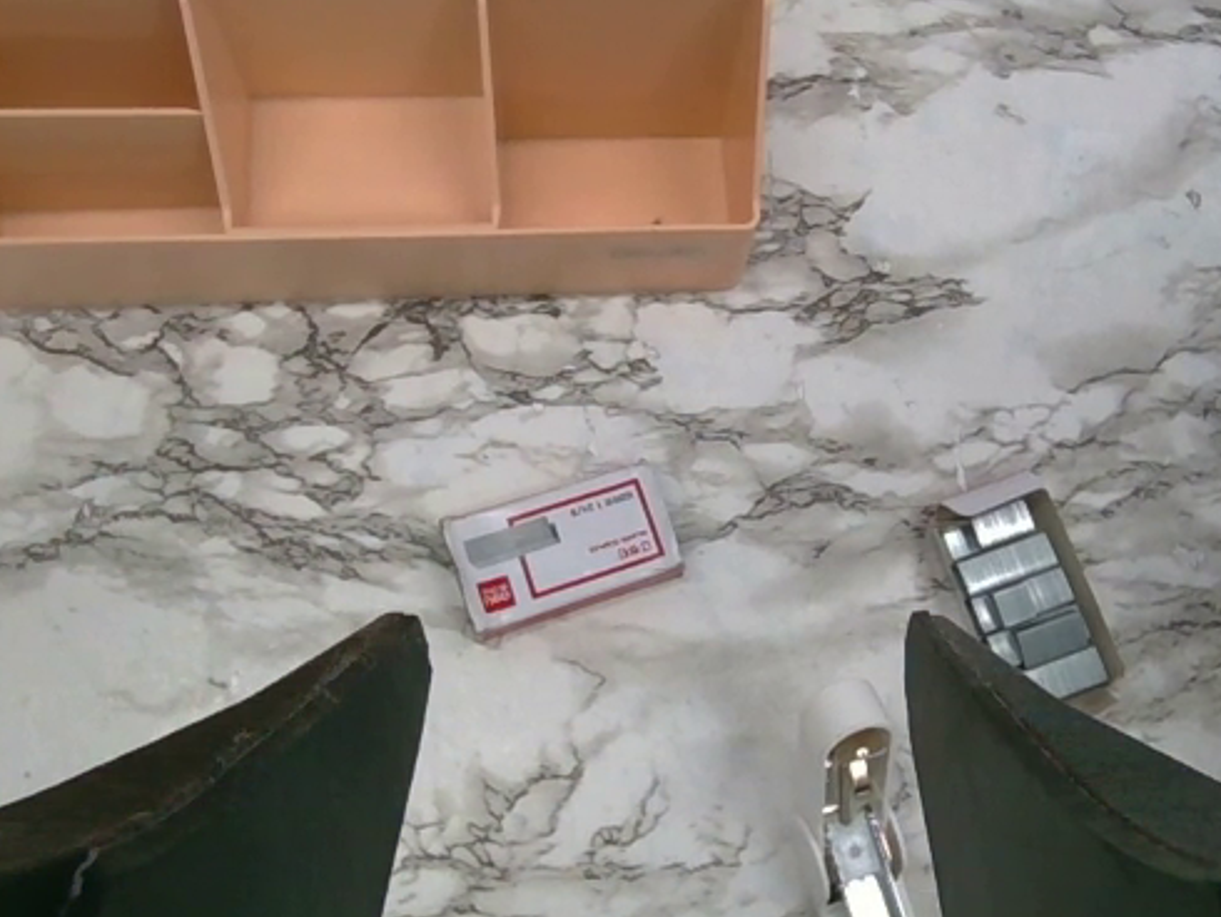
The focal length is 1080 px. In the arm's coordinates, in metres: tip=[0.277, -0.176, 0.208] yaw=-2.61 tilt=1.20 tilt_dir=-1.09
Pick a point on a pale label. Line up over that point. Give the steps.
Pale label: pixel (564, 551)
Spot straight below the gripper: (604, 760)
Offset right in the image: about -0.015 m
Offset up in the image: about 0.062 m
Image right, in the arm's axes = (cos(yaw), sin(yaw)) = (cos(-2.61), sin(-2.61)) = (-0.862, -0.507)
Image up, in the arm's axes = (-sin(yaw), cos(yaw)) = (0.507, -0.862)
Move = offset right * image right + offset up * image up = -0.015 * (-0.862, -0.507) + 0.062 * (0.507, -0.862) = (0.044, -0.046) m
Target = tip + move = (0.277, -0.176) + (0.044, -0.046) = (0.321, -0.222) m
Distance to move = sqrt(0.044^2 + (-0.046)^2) = 0.064 m
Lined up to begin with (within 0.02 m)? 0.064 >= 0.02, so no
